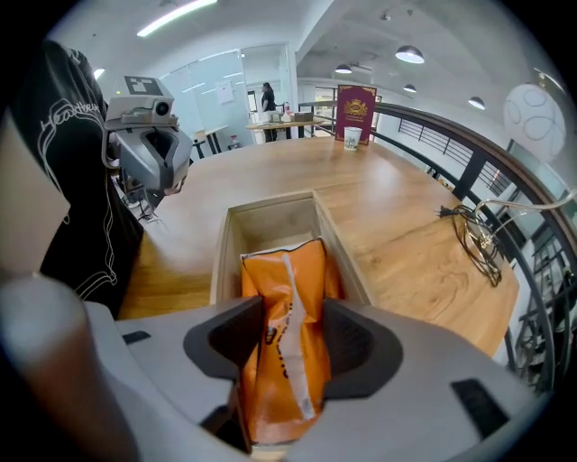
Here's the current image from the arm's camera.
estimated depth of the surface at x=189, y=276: 7.9 in
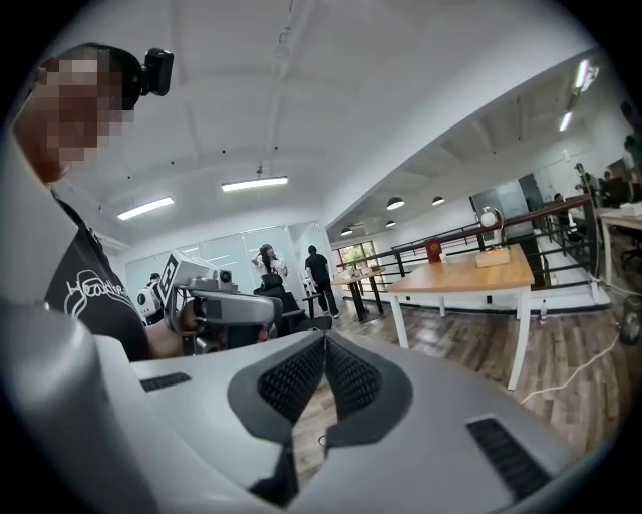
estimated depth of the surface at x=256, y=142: 101.7 in
